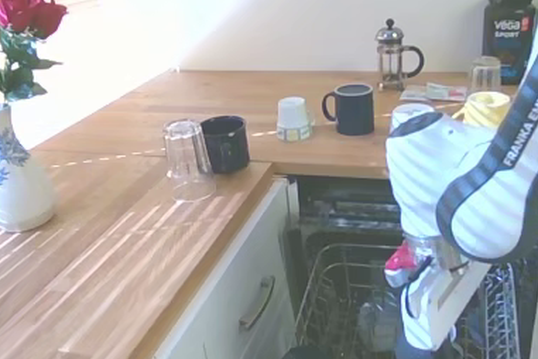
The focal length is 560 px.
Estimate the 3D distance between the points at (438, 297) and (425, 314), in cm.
3.5
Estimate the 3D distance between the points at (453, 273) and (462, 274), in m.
0.036
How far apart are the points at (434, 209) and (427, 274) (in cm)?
8.3
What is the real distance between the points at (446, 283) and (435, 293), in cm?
3.1
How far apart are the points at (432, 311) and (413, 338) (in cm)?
4.3
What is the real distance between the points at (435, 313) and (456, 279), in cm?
6.8
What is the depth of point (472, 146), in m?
0.628
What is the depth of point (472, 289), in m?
0.732
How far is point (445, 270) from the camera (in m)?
0.679
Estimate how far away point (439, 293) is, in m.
0.666
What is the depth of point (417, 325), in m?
0.653
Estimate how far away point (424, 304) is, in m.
0.642
